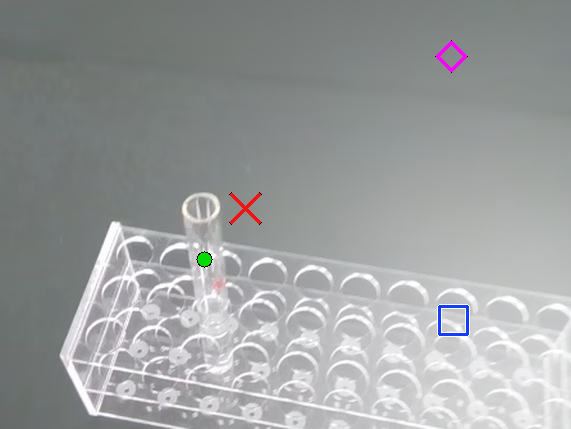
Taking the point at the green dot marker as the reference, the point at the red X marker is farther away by 16 cm.
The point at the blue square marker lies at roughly 45 cm from the camera.
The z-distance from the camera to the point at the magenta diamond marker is 60 cm.
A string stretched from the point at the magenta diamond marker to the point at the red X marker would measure 21 cm.
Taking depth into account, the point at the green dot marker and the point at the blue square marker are 17 cm apart.
